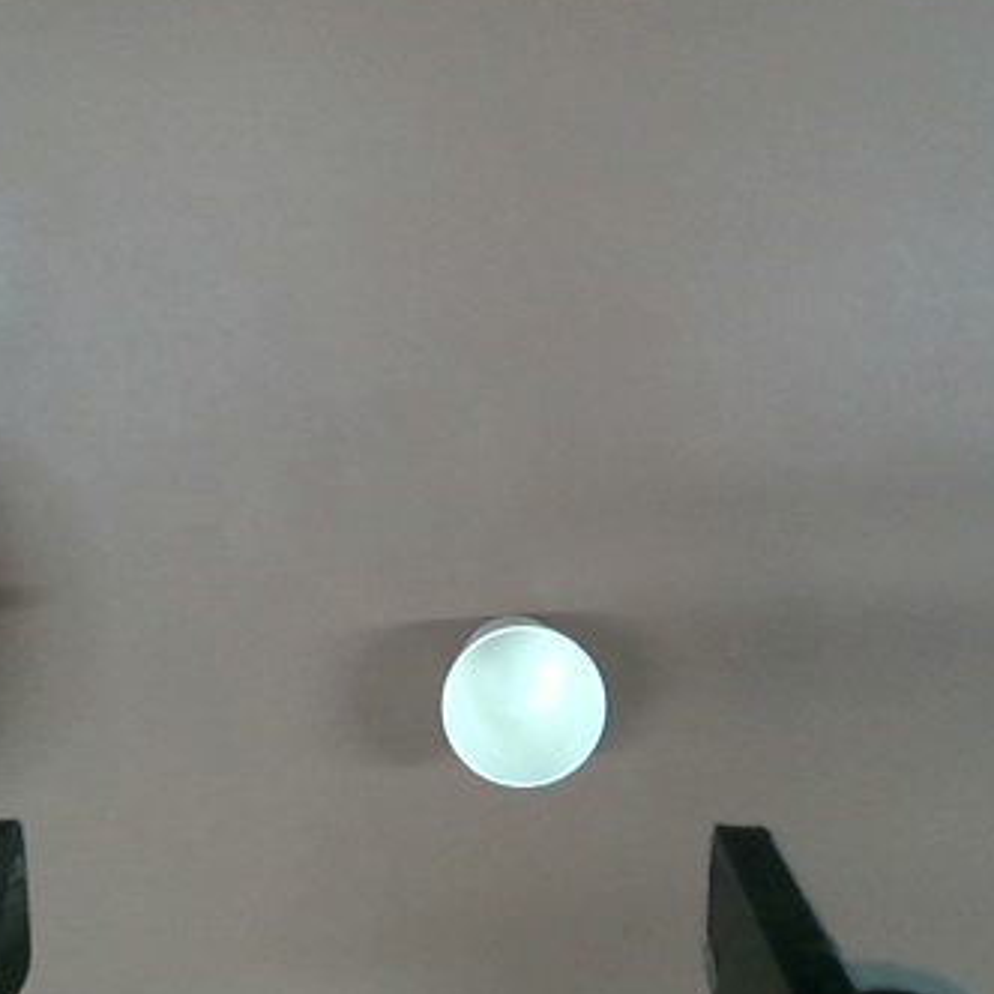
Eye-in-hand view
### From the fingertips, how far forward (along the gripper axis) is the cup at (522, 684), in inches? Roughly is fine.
Roughly 16 inches

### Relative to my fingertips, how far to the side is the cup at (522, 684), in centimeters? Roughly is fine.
5 centimeters to the right

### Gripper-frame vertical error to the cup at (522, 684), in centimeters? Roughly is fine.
9 centimeters down

